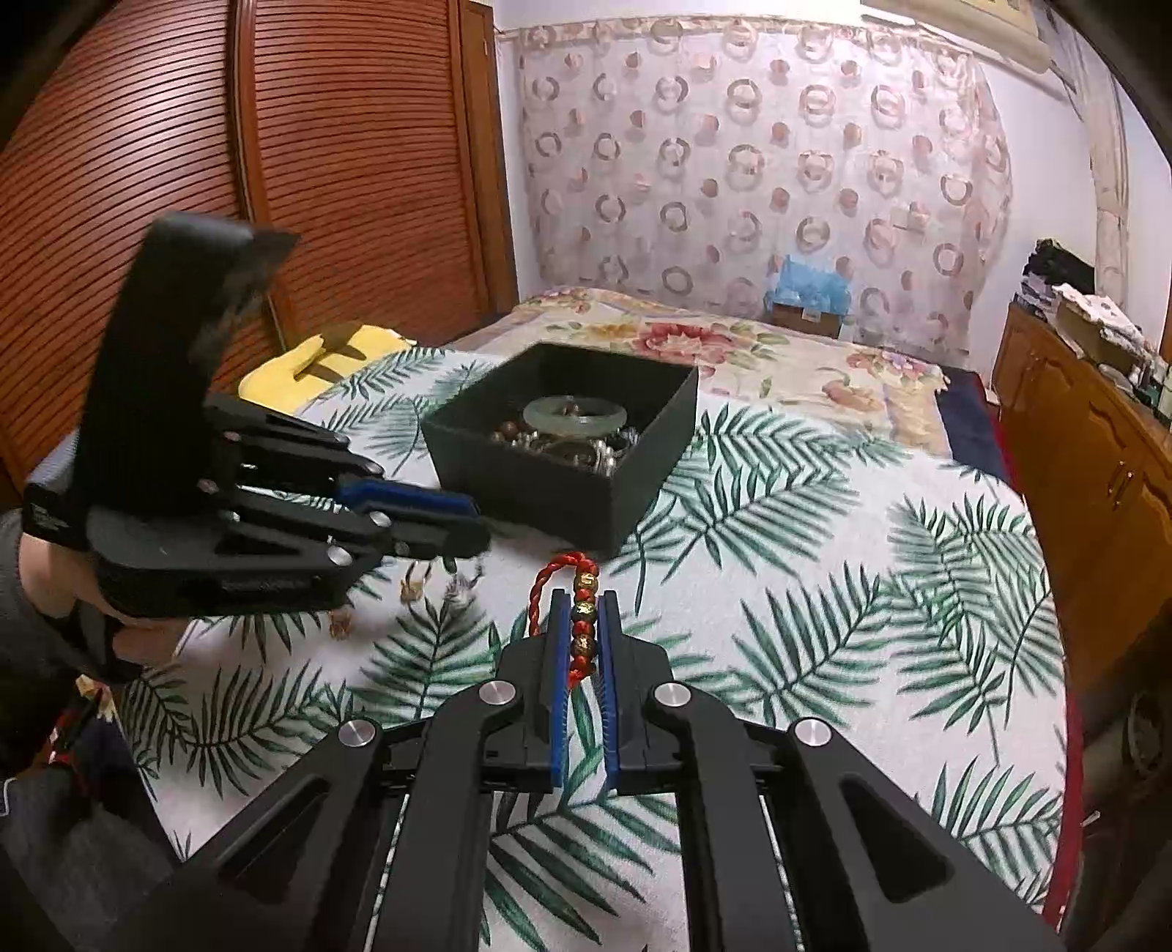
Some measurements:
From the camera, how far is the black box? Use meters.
0.219 metres
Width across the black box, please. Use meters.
0.142 metres
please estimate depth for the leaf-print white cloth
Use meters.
0.205 metres
